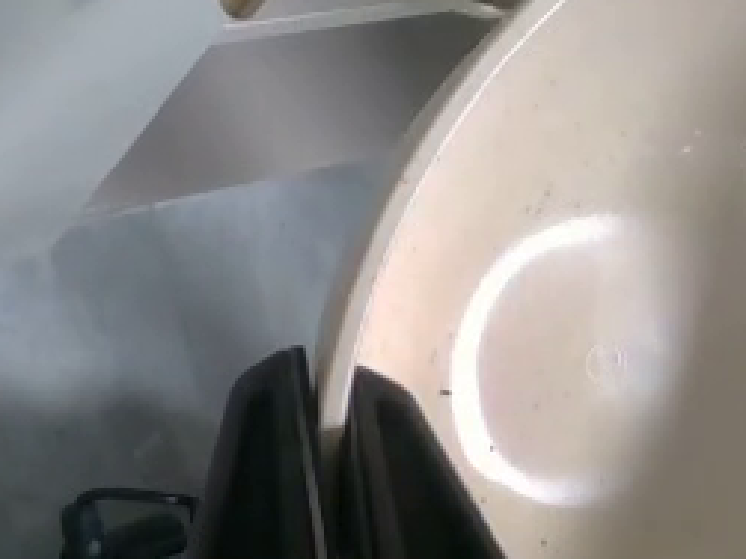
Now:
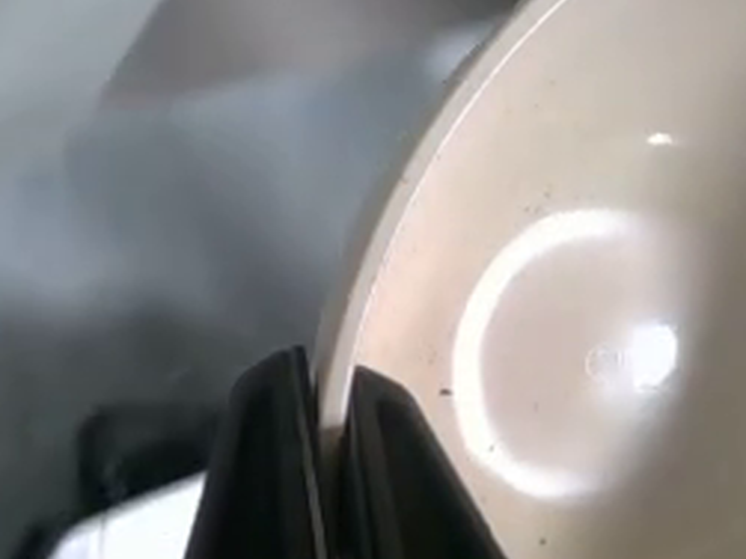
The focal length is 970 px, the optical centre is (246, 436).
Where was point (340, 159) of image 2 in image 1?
[312, 254]
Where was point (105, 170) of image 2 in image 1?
[89, 264]
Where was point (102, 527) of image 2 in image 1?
out of view
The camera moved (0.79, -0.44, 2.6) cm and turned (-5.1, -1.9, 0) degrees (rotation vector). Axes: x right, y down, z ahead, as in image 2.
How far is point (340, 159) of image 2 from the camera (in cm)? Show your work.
Match in image 1: (312, 254)
Lens distortion: small
With the camera's turn undone = (312, 254) rotated by (5.1, 1.9, 0) degrees = (346, 162)
Shift in x = 346 - 340 = 6 px, too small to triangulate
Depth by eye: about 78.9 cm
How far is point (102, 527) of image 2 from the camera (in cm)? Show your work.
Match in image 1: out of view, so can't triangulate
Depth by eye: about 54.7 cm
